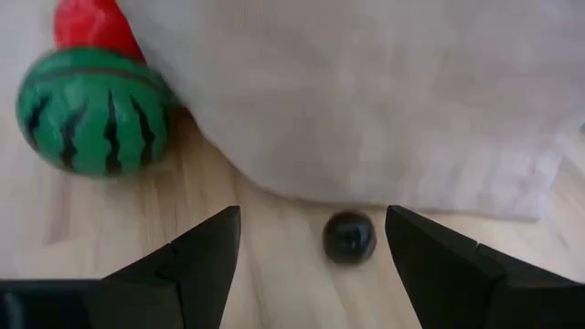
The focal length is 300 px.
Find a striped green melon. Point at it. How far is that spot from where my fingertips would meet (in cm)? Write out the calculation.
Where the fingertips would meet: pixel (320, 217), depth ≈ 10.9 cm
Striped green melon: pixel (94, 103), depth ≈ 12.0 cm
Ahead = object depth − fingertip depth = 12.0 − 10.9 = 1.1 cm
Right of the fingertips ≈ -9.1 cm
Down from the fingertips ≈ -4.4 cm
Distance = √(ahead² + right² + down²) = √(1.1² + (-9.1)² + (-4.4)²) = 10.2 cm
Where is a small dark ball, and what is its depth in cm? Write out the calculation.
Pixel: (348, 232)
Opposite edges: (323, 237), (376, 237)
Span in pixels = 376 − 323 = 53 px
Actual span ≈ 2.4 cm
Depth = focal length × actual span / span in pixels = 300 × 2.4 / 53 = 13.6 cm
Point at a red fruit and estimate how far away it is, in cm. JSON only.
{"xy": [92, 26], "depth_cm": 15.0}
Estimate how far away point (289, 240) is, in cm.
14.6
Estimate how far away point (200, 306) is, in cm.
7.0
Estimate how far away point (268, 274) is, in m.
0.138
